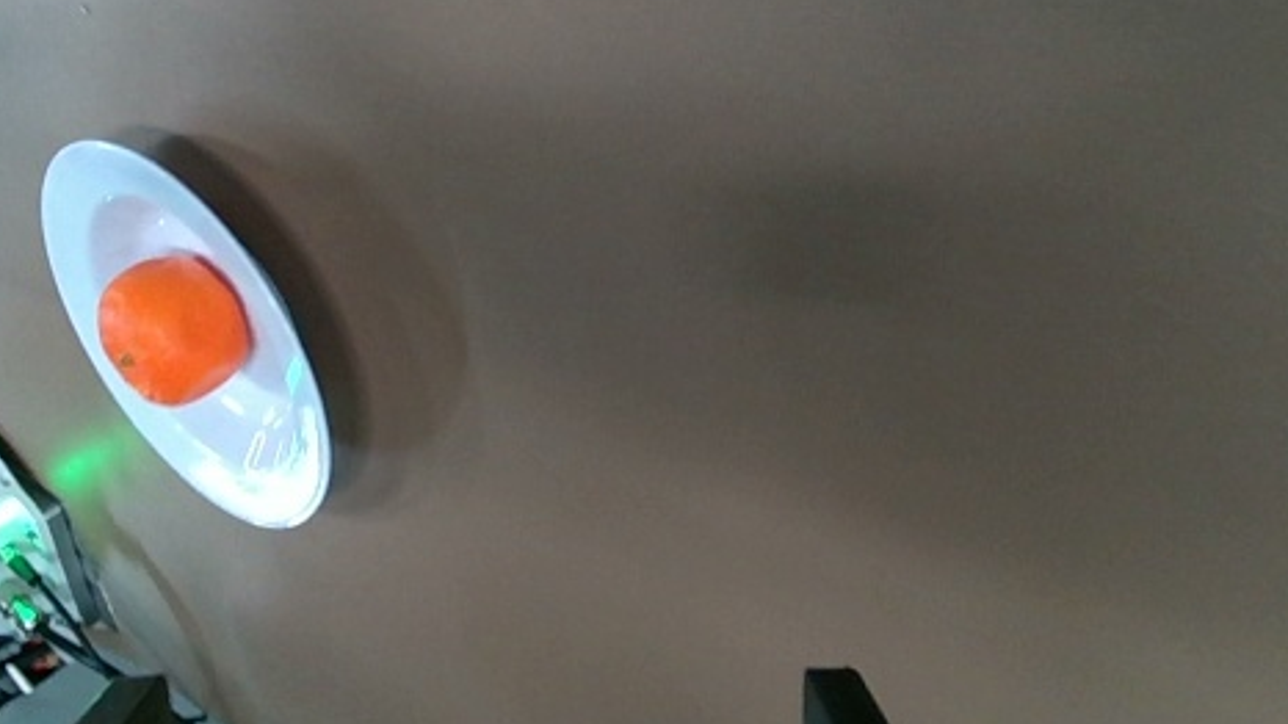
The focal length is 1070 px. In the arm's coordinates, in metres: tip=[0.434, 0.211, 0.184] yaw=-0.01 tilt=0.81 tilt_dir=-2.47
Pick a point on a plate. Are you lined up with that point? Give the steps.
Plate: at (266, 443)
Spot straight below the gripper: (949, 219)
Offset right in the image ≈ -0.309 m
Offset up in the image ≈ -0.229 m
Image right, in the arm's axes = (cos(yaw), sin(yaw)) = (cos(-0.01), sin(-0.01)) = (1.000, -0.010)
Image up, in the arm's axes = (-sin(yaw), cos(yaw)) = (0.010, 1.000)
Move = offset right * image right + offset up * image up = -0.309 * (1.000, -0.010) + (-0.229) * (0.010, 1.000) = (-0.311, -0.226) m
Goal = tip + move = (0.434, 0.211) + (-0.311, -0.226) = (0.123, -0.015) m
Length of the move = sqrt((-0.311)^2 + (-0.226)^2) = 0.384 m
Lined up (within 0.02 m)? 0.384 >= 0.02, so no
